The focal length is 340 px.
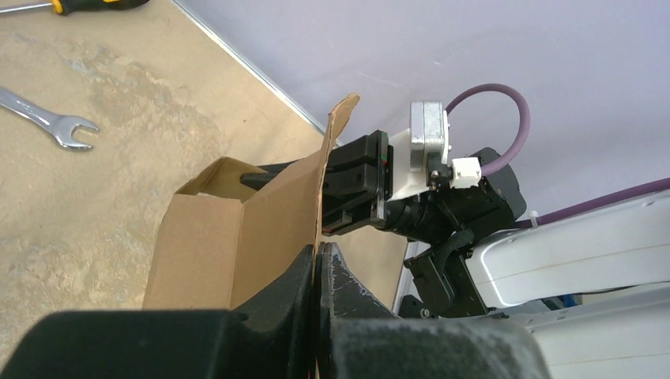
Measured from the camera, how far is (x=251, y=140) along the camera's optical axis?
41.8cm

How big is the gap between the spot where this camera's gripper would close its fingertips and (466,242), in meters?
0.19

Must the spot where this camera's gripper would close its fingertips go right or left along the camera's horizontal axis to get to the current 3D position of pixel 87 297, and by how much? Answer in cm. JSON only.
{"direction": "left", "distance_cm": 19.2}

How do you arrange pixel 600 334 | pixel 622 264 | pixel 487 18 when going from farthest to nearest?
pixel 487 18 → pixel 600 334 → pixel 622 264

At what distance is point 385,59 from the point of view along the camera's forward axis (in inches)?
17.77

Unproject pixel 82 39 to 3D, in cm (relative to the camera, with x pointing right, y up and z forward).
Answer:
(-25.7, 15.2, 33.5)

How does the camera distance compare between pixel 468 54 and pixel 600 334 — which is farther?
pixel 468 54

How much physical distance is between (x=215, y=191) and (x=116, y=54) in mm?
189

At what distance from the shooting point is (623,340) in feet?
0.79

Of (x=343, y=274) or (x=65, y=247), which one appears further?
(x=65, y=247)

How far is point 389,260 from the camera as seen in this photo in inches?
19.45

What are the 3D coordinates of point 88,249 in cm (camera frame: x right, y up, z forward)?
(-20.7, -4.7, 27.7)

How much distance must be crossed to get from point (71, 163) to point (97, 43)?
0.14 metres

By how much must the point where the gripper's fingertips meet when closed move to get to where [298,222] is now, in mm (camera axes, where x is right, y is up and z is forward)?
(-13, 10, 18)

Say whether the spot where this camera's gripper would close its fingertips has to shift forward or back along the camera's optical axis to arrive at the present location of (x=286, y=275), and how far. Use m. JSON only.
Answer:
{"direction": "back", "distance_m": 0.045}

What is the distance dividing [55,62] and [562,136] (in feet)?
1.90

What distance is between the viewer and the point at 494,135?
48.0 cm

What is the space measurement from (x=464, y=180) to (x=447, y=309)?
14.2 cm

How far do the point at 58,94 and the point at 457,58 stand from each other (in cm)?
42.4

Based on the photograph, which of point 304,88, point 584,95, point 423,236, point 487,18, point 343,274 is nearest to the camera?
point 343,274

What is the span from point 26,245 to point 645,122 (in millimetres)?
633

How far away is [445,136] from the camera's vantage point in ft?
0.76

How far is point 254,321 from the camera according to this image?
0.226 feet

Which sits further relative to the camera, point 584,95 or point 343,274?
point 584,95

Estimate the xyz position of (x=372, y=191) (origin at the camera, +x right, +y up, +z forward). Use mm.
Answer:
(25, 1, 263)

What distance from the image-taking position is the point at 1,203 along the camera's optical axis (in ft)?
0.83

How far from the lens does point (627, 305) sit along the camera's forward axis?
245mm
